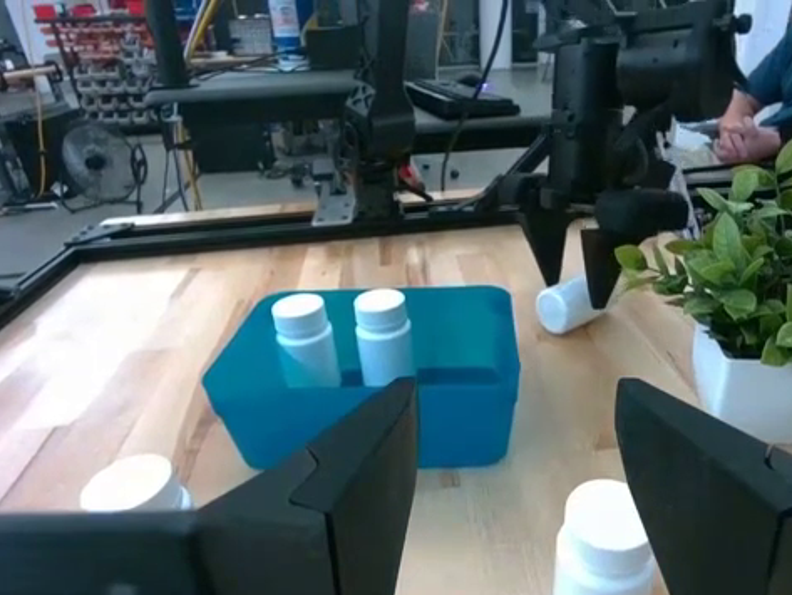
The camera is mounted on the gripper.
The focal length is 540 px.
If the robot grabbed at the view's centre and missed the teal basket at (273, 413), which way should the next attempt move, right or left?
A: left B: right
A
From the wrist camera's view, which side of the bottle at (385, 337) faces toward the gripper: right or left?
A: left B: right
B
